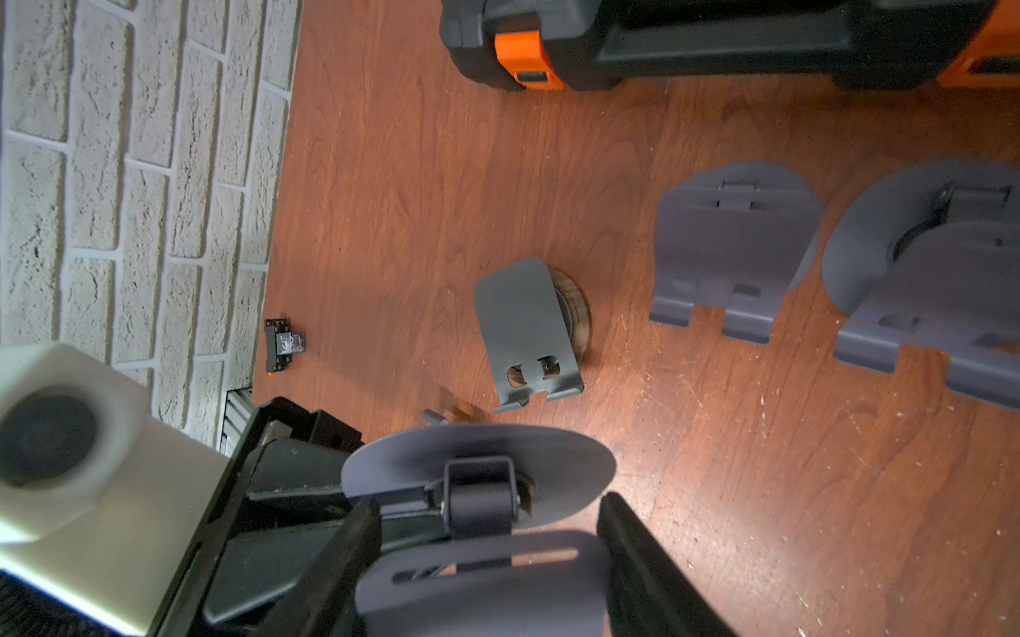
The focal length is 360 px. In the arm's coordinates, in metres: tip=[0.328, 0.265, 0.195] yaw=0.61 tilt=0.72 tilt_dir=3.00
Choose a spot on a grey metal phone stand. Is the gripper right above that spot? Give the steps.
Grey metal phone stand: pixel (738, 222)
Going straight down, the gripper lands at: (494, 516)
Gap right in the picture ≈ 0.056 m
Gap up in the picture ≈ 0.088 m
Picture right, in the arm's axes = (cos(yaw), sin(yaw)) = (cos(0.61), sin(0.61)) = (0.820, 0.573)
Picture up, in the arm's axes = (-sin(yaw), cos(yaw)) = (-0.573, 0.820)
Move = gap right · picture right + gap up · picture up = 0.056 · (0.820, 0.573) + 0.088 · (-0.573, 0.820) = (-0.005, 0.104) m
New position = tip + move = (0.328, 0.265) + (-0.005, 0.104) = (0.323, 0.369) m
Length of the move = √((-0.005)² + 0.104²) = 0.104 m
Lined up (within 0.02 m)? 0.104 ≥ 0.02, so no
